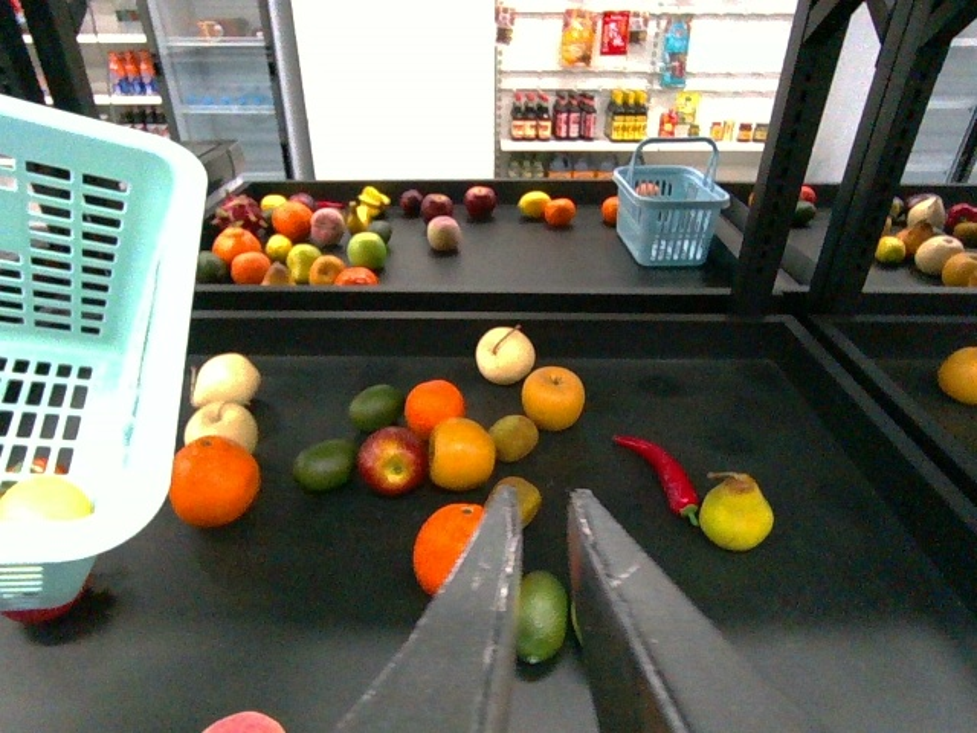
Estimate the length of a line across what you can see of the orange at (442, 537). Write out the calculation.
Actual size ≈ 8.4 cm
Edge pixels: (417, 579), (464, 504)
Size in pixels = sqrt((464 - 417)^2 + (579 - 504)^2) = 89 px
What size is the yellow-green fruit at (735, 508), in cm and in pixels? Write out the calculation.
Actual size ≈ 8.2 cm
Edge pixels: (735, 474), (735, 550)
Size in pixels = 550 - 474 = 76 px
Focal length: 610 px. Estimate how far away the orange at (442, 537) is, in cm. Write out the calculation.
Depth = focal length * actual size / size in pixels = 610 * 8.4 / 89 = 57.6 cm
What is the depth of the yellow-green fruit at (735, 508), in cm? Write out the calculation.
Depth = focal length * actual size / size in pixels = 610 * 8.2 / 76 = 65.8 cm
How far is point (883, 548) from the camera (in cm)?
66.2
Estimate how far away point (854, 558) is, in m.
0.65
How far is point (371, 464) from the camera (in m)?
0.72
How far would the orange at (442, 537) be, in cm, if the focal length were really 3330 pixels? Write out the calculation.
Depth = focal length * actual size / size in pixels = 3330 * 8.4 / 89 = 314.3 cm
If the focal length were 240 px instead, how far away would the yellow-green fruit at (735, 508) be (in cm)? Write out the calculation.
Depth = focal length * actual size / size in pixels = 240 * 8.2 / 76 = 25.9 cm
